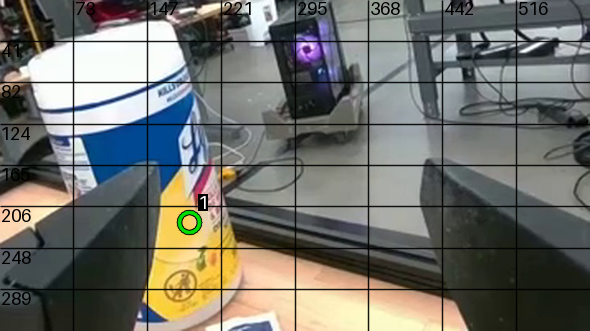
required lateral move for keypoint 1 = left
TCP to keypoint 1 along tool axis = 23 centimetres
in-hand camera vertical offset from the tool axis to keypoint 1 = down by 17 centimetres
